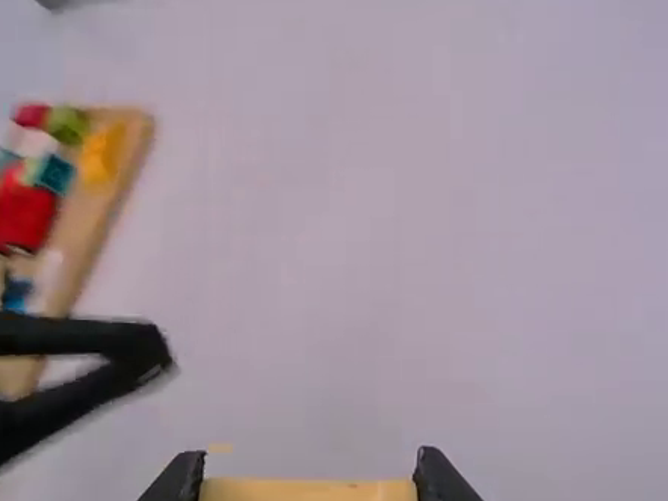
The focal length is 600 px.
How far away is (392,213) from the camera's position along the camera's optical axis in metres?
0.33

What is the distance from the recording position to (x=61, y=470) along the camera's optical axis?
40.2 centimetres

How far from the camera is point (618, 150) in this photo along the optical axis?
10.72 inches

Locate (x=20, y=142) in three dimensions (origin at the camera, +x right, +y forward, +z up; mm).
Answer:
(-334, 616, 115)

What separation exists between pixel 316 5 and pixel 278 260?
0.21m

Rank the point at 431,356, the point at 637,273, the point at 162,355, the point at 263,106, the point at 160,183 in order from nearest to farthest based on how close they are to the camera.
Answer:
the point at 162,355 < the point at 637,273 < the point at 431,356 < the point at 263,106 < the point at 160,183

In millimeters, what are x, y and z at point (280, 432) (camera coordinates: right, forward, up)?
(-29, 312, -97)

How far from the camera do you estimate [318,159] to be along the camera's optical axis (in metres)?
0.38

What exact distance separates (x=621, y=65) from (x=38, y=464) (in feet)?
1.48

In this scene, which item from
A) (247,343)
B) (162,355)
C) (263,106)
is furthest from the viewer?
(263,106)

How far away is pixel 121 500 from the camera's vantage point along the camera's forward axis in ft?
1.17

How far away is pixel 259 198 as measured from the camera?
398mm

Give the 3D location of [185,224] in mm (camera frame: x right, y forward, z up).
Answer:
(-110, 433, 19)

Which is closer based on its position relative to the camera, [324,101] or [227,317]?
[227,317]

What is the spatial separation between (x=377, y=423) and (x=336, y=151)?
0.565 ft

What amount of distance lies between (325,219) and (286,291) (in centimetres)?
4.9

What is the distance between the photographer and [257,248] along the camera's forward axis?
1.245 ft

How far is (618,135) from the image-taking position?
27.5cm

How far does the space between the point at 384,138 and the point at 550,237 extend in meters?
0.12

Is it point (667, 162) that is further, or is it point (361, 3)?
point (361, 3)

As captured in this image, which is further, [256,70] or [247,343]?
[256,70]

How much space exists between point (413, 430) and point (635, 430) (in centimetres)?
9.2

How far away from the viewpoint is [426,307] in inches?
11.56
